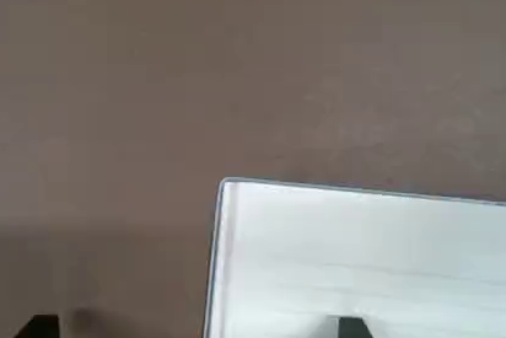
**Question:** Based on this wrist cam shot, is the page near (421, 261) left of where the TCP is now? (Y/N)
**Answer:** N

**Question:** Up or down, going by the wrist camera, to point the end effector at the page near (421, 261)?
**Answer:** up

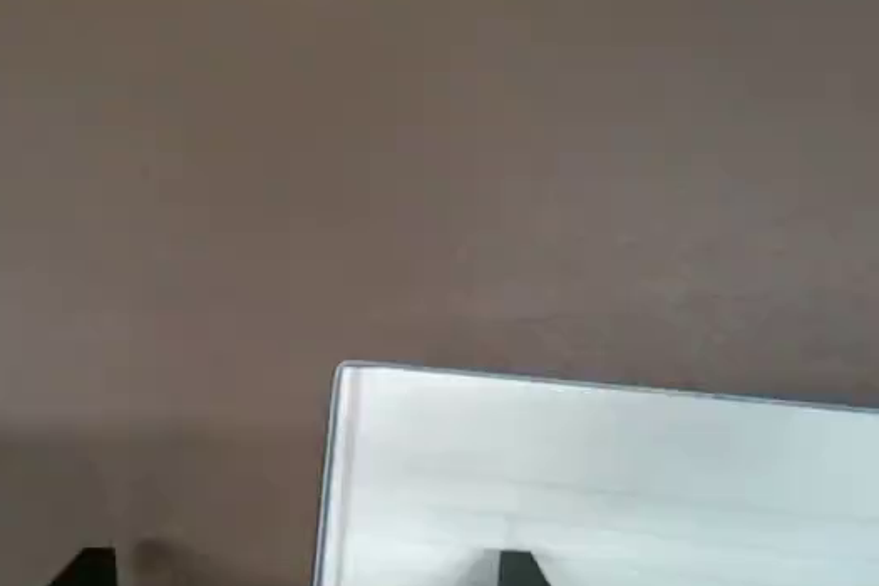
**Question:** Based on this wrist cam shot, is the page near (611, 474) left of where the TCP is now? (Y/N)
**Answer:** N

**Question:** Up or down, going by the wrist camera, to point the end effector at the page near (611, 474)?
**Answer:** up

